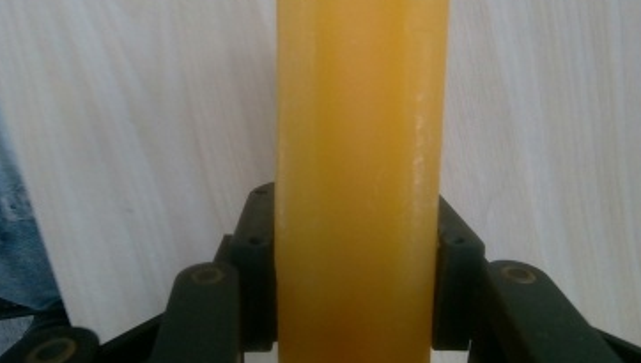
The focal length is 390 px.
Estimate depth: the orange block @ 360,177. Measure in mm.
65

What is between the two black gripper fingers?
A long, smooth yellow-orange object is between them.

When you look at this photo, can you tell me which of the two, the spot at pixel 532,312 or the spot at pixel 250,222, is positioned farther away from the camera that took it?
spot at pixel 250,222

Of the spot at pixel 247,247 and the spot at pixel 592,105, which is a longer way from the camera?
spot at pixel 592,105

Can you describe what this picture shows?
A smooth yellow-orange bar-like object is between black gripper fingers above a pale wood-grain surface, with a bit of blue denim at the left edge.

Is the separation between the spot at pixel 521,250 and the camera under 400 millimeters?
Yes

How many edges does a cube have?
A cube has twelve edges.

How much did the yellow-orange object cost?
The photo can't tell.

